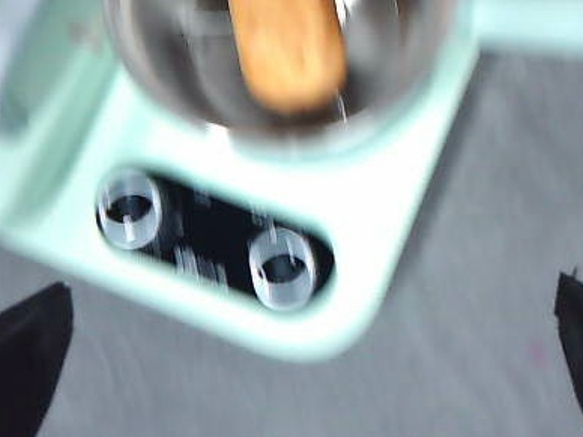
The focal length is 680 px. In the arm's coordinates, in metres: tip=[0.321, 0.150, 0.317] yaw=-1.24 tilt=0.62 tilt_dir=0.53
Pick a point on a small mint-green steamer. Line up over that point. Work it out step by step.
Small mint-green steamer: pixel (347, 210)
Spot straight below the gripper: (372, 306)
Gap right in the picture ≈ -0.012 m
Gap up in the picture ≈ 0.049 m
Picture right, in the arm's axes = (cos(yaw), sin(yaw)) = (cos(-1.24), sin(-1.24)) = (0.325, -0.946)
Picture up, in the arm's axes = (-sin(yaw), cos(yaw)) = (0.946, 0.325)
Move = gap right * picture right + gap up * picture up = -0.012 * (0.325, -0.946) + 0.049 * (0.946, 0.325) = (0.042, 0.027) m
Goal = tip + move = (0.321, 0.150) + (0.042, 0.027) = (0.363, 0.177) m
Distance to move = sqrt(0.042^2 + 0.027^2) = 0.050 m
Already lined up (within 0.02 m)? 0.050 >= 0.02, so no
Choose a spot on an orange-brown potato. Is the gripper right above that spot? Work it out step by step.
Orange-brown potato: pixel (284, 6)
Spot straight below the gripper: (372, 306)
Gap right in the picture ≈ -0.032 m
Gap up in the picture ≈ 0.124 m
Picture right, in the arm's axes = (cos(yaw), sin(yaw)) = (cos(-1.24), sin(-1.24)) = (0.325, -0.946)
Picture up, in the arm's axes = (-sin(yaw), cos(yaw)) = (0.946, 0.325)
Move = gap right * picture right + gap up * picture up = -0.032 * (0.325, -0.946) + 0.124 * (0.946, 0.325) = (0.107, 0.071) m
Goal = tip + move = (0.321, 0.150) + (0.107, 0.071) = (0.428, 0.221) m
Distance to move = sqrt(0.107^2 + 0.071^2) = 0.128 m
Lined up (within 0.02 m)? 0.128 >= 0.02, so no
